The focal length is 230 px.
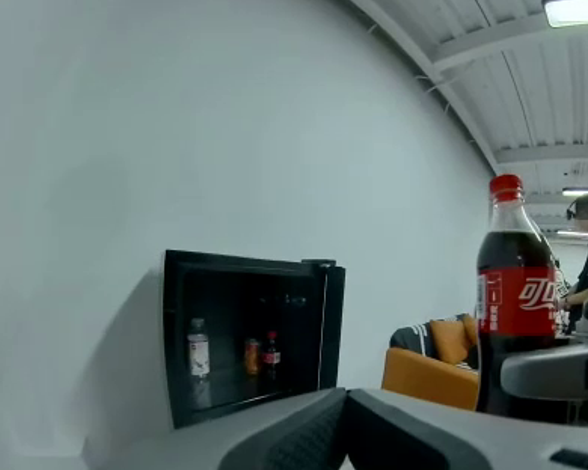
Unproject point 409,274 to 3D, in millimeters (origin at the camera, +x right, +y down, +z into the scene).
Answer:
(817, 268, 1465)

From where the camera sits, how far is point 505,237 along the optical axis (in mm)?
122

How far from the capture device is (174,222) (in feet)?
2.592

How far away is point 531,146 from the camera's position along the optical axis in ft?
6.673

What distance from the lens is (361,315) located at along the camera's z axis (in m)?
1.198

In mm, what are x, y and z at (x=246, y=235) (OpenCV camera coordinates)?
(-186, 1, 916)

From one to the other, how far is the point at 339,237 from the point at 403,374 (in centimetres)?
98.3

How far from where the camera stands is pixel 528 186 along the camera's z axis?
9.090 ft

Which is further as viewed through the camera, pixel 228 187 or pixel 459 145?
pixel 459 145

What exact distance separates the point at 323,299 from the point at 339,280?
0.209 feet

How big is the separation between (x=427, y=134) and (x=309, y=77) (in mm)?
1189

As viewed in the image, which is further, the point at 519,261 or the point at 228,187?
the point at 228,187

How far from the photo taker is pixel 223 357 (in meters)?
0.715

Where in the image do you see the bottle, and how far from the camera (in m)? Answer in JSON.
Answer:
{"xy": [516, 294], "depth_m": 0.102}

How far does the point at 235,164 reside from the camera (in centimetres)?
91.4

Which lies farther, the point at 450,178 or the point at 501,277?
the point at 450,178

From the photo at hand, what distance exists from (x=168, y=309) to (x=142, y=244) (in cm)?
44.3

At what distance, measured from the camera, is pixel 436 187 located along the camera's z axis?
1735 millimetres
